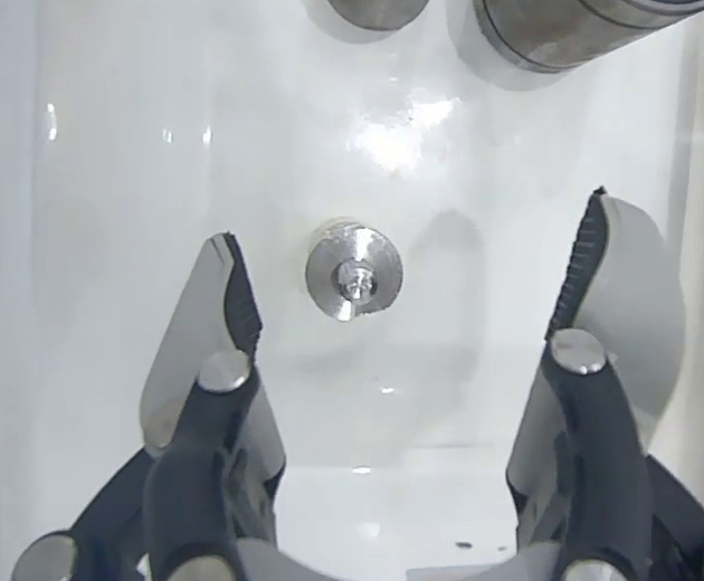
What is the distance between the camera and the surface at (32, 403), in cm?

9.0 cm

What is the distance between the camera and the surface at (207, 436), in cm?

8.4 cm

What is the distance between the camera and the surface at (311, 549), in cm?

20.8 cm

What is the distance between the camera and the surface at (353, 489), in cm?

20.4 cm

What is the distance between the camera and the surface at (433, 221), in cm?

18.3 cm

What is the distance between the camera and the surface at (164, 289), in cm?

18.3 cm

